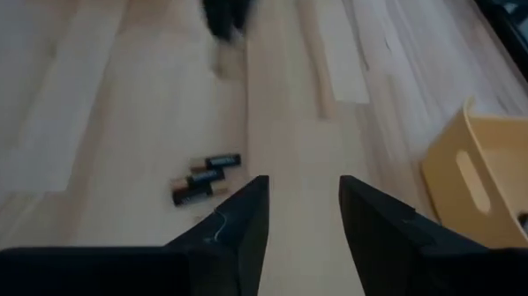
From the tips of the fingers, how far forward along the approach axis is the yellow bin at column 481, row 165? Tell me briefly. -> Approximately 8.8 cm.
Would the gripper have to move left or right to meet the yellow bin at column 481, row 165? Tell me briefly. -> Right!
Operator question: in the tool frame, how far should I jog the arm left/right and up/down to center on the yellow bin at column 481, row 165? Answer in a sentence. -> The gripper should go 13.6 cm to the right and 3.3 cm down.
